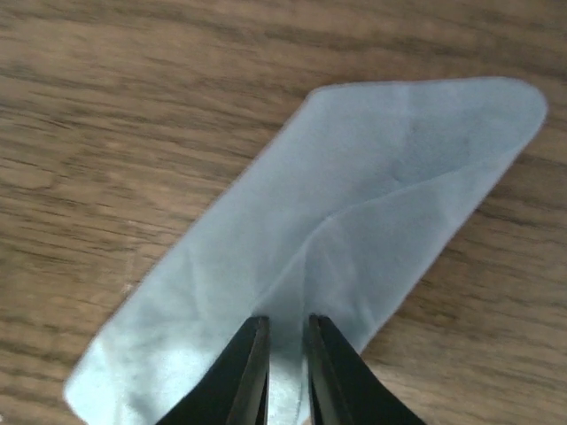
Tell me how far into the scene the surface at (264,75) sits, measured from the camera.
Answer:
84 millimetres.
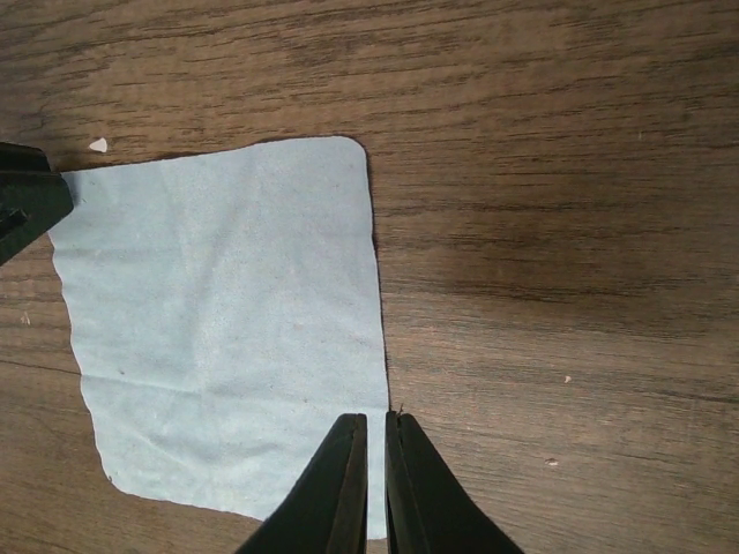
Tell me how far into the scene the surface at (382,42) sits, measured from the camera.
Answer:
123 millimetres.
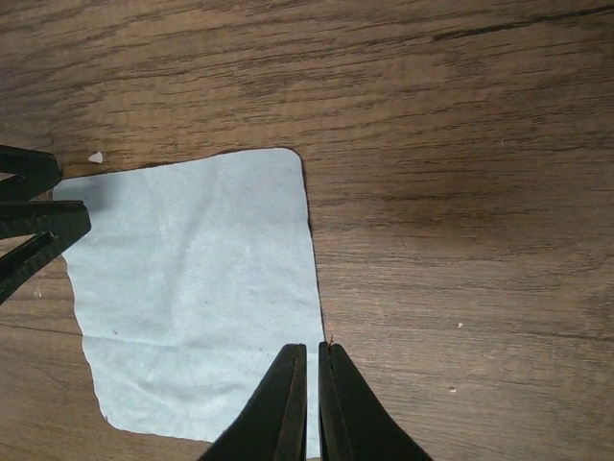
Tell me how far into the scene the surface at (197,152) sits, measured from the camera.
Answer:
159 millimetres.
